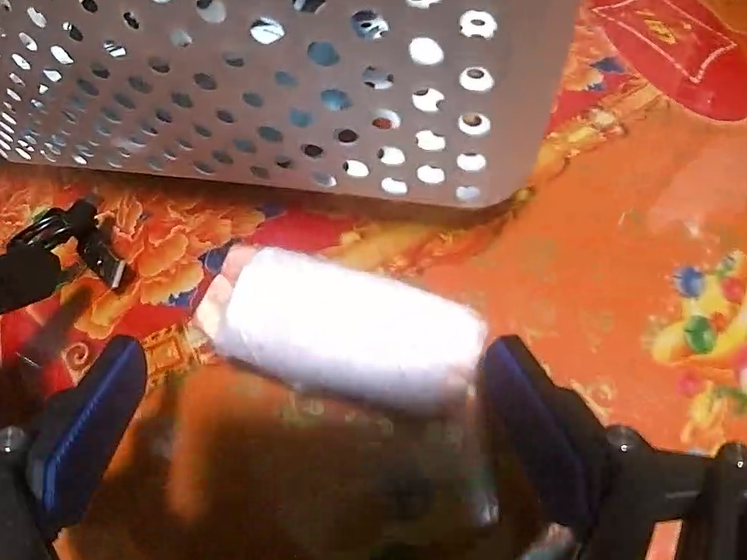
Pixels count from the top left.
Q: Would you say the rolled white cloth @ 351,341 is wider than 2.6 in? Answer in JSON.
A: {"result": false}
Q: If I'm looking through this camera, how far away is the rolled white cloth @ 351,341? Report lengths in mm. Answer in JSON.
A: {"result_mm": 110}
